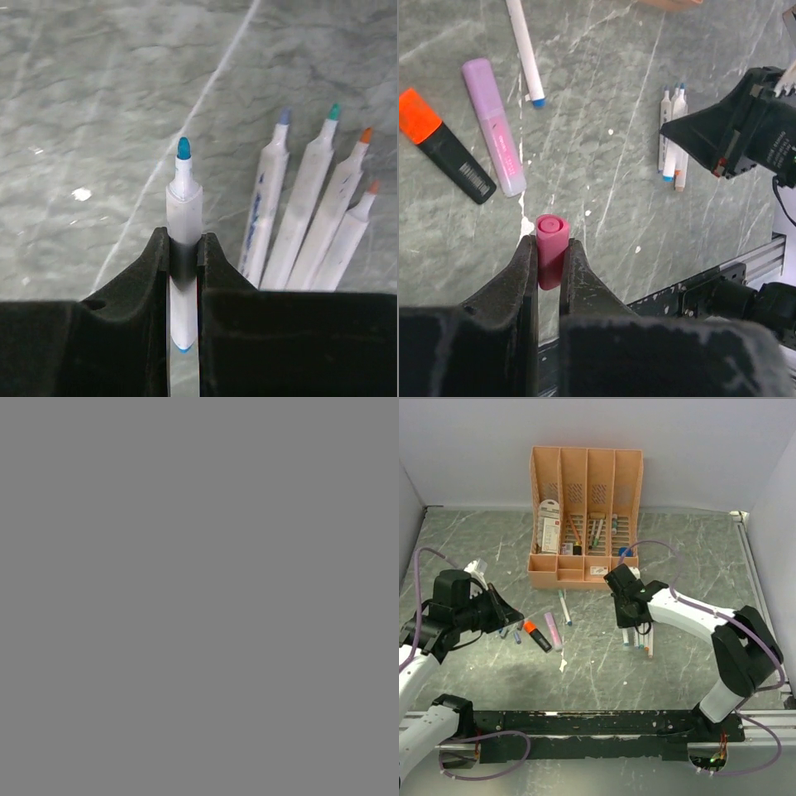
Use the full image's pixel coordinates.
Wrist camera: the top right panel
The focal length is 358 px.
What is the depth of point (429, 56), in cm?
27.2
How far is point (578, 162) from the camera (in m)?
0.382
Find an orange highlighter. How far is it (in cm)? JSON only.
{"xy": [438, 148], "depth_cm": 27.2}
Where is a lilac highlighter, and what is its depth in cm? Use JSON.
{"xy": [494, 127], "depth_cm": 29.8}
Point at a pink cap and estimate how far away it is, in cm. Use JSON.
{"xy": [551, 236], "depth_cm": 12.6}
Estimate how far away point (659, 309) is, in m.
0.519
